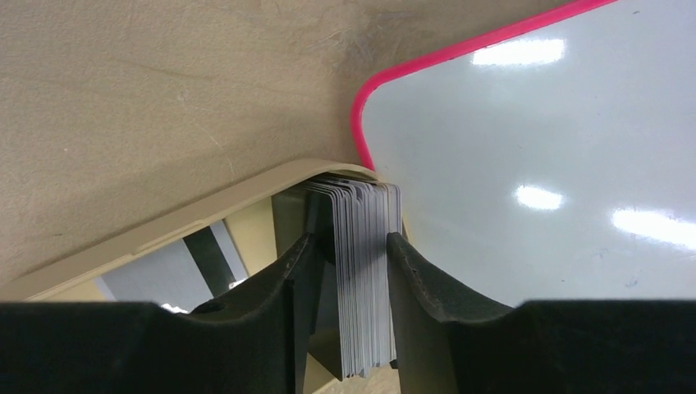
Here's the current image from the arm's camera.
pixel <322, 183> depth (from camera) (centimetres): 15.5
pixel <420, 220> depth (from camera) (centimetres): 19.3
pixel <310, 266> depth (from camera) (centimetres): 11.5
